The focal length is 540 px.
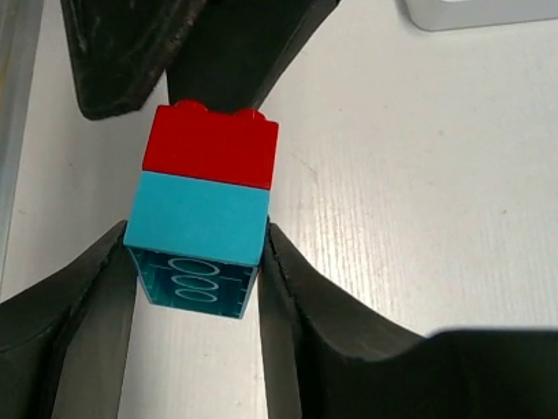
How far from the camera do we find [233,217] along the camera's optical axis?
124mm

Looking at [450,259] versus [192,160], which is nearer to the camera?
[192,160]

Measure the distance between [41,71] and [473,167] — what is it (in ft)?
1.07

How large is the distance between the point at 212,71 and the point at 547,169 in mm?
324

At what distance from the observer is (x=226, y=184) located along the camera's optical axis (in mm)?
127

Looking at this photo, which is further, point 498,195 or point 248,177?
point 498,195

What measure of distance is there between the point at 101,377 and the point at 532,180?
0.37 metres

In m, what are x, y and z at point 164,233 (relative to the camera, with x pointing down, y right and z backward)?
(0.005, -0.026, -0.121)

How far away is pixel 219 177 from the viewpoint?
127mm

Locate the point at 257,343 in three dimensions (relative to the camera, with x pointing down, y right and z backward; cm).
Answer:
(8.4, -1.4, -34.5)

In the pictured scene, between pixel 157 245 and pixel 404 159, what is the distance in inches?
11.93

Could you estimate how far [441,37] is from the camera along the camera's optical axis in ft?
1.42

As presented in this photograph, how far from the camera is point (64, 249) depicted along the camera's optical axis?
1.133 ft

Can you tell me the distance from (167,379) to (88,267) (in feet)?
0.81

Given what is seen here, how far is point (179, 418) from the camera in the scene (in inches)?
12.81

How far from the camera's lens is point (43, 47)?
0.39 metres

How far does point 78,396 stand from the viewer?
87 millimetres

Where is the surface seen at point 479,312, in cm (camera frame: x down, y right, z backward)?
(6.7, 13.0, -37.0)

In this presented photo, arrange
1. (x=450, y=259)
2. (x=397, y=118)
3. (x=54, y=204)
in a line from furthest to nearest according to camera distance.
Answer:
(x=397, y=118)
(x=450, y=259)
(x=54, y=204)

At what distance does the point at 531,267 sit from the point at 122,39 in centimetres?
34.7

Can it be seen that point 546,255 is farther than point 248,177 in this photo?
Yes

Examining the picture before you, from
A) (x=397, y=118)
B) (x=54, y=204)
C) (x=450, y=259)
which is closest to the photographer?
(x=54, y=204)

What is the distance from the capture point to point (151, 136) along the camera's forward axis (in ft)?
0.42
